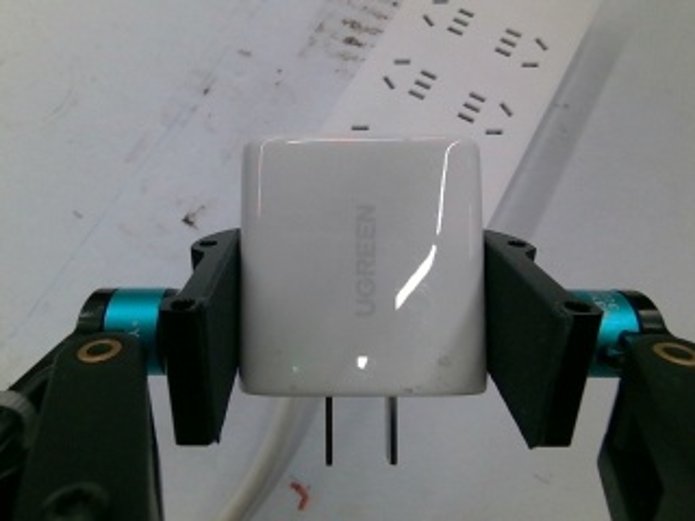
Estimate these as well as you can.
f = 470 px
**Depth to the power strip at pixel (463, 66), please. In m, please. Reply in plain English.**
The distance from the camera to the power strip at pixel (463, 66) is 0.228 m.

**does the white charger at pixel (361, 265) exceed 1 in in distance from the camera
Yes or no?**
Yes

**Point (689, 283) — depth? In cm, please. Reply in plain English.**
Point (689, 283) is at a depth of 23.1 cm.

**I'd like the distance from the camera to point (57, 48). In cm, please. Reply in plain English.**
Point (57, 48) lies at roughly 26.0 cm from the camera.

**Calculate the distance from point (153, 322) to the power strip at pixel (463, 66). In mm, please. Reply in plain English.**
The segment joining point (153, 322) and the power strip at pixel (463, 66) has a length of 204 mm.

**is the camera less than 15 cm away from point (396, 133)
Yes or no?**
No

